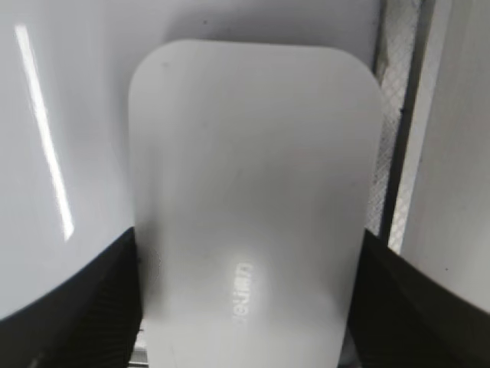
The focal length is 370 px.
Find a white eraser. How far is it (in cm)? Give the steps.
Position in the image: (245, 192)
Endpoints: (135, 203), (367, 203)
Apparent size = 367 − 135 = 232 px
Real size ≈ 5.9 cm
Distance from the camera = focal length × real size ÷ apparent size = 370 × 5.9 ÷ 232 = 9.4 cm
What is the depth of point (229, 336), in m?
0.11
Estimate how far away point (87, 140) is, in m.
0.13
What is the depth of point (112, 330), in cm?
8.4
